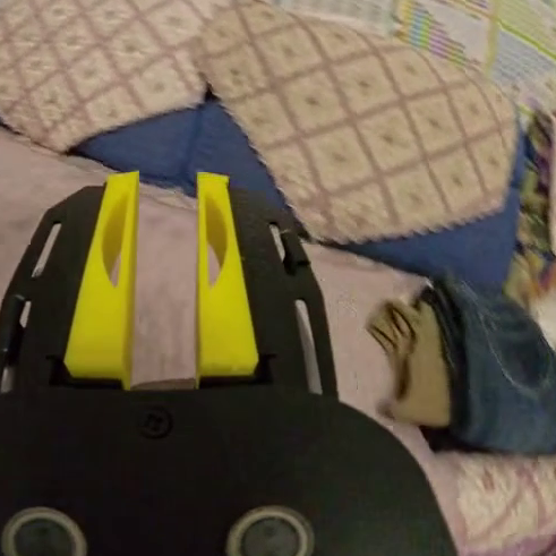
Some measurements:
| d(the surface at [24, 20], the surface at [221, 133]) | 47.2 inches |
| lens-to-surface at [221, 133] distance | 42.3 inches |
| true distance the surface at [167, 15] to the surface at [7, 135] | 35.4 inches |
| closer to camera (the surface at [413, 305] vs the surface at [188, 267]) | the surface at [188, 267] |
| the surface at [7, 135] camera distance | 36.2 inches |
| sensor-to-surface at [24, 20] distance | 32.3 inches |
